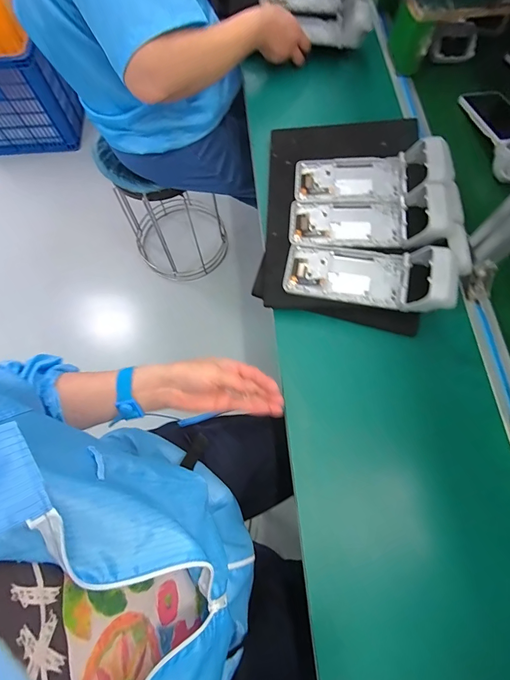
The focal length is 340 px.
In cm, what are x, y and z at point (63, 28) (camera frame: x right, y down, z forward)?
(-32.8, -53.3, 58.3)

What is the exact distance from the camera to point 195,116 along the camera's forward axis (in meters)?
0.741

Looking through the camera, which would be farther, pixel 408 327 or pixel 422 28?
pixel 422 28

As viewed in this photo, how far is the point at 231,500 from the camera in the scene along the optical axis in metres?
0.530

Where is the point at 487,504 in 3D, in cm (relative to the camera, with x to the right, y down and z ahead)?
(31.8, 22.5, 46.7)

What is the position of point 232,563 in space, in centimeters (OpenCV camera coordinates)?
(-3.2, 31.2, 47.4)

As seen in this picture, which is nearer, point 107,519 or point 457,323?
point 107,519

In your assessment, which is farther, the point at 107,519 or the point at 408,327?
the point at 408,327

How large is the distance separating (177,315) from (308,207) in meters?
1.200

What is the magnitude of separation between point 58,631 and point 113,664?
0.191ft

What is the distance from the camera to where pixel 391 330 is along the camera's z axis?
20.04 inches

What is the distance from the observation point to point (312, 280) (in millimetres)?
493

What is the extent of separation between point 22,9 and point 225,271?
99.3 centimetres

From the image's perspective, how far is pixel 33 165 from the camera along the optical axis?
1476mm

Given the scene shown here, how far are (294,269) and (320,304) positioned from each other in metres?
0.064

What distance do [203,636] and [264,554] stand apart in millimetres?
663

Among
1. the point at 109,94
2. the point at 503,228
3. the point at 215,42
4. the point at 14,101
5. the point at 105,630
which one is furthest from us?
the point at 14,101

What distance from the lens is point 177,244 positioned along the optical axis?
1.375m

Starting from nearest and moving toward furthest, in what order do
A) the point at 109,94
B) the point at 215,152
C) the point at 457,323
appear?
the point at 457,323, the point at 109,94, the point at 215,152

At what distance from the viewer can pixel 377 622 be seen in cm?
44.0

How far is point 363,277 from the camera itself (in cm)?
48.7

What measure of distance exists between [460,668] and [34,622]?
1.473ft

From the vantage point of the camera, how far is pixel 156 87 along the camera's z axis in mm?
544
